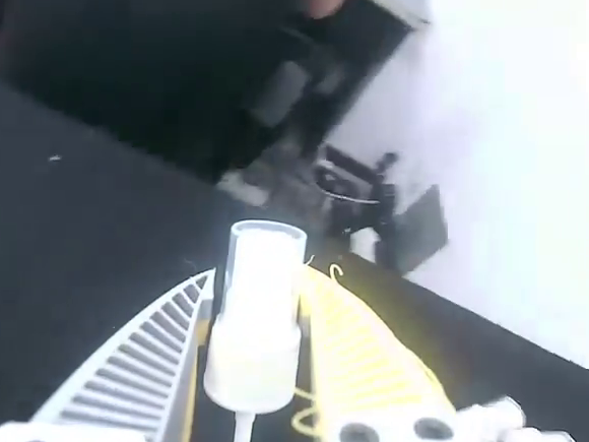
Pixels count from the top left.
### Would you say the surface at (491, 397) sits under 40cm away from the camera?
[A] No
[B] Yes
A

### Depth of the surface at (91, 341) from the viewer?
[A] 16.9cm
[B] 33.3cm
B

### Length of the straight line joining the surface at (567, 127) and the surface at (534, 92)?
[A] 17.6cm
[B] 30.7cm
A

